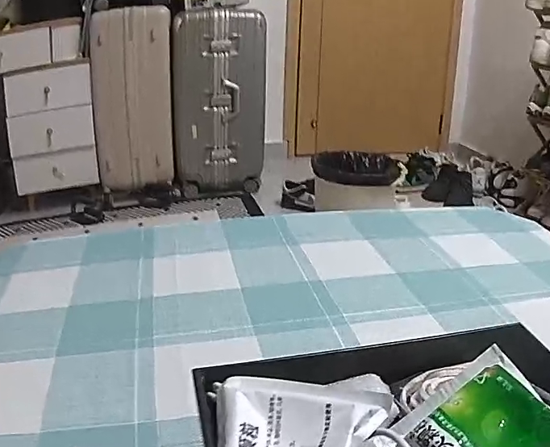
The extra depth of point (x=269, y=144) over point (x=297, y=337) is 6.9 feet.
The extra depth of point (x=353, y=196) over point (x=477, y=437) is 3.6 feet.
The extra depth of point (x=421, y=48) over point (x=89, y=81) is 2.3 feet.
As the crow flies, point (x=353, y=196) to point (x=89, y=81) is 3.6 feet.
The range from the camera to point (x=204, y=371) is 0.7 feet.
